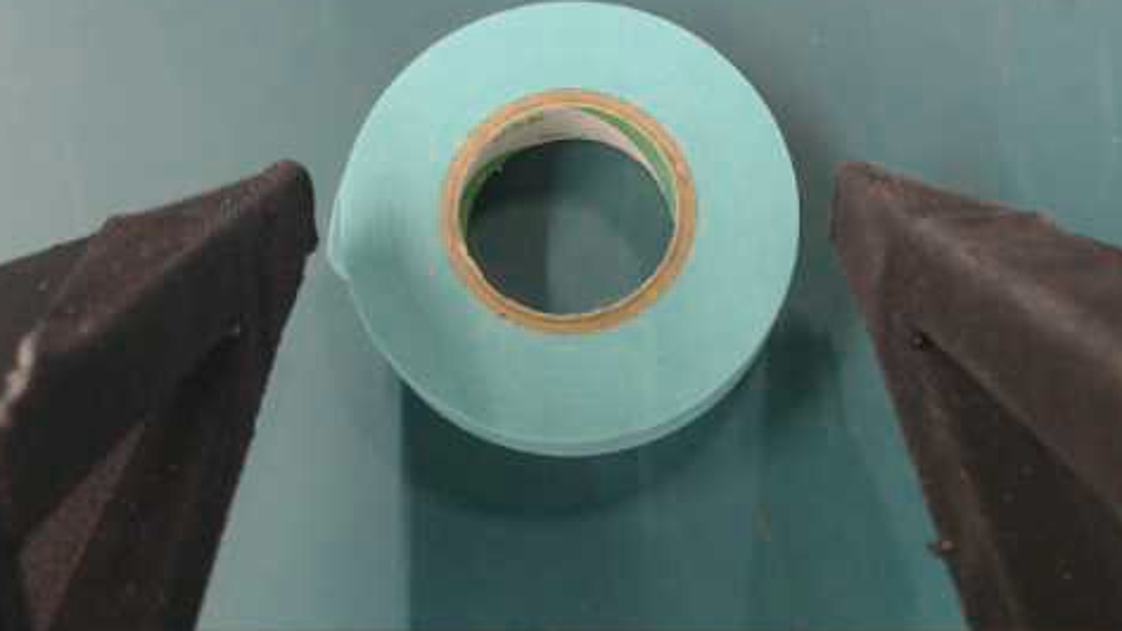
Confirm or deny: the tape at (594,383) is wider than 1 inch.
yes
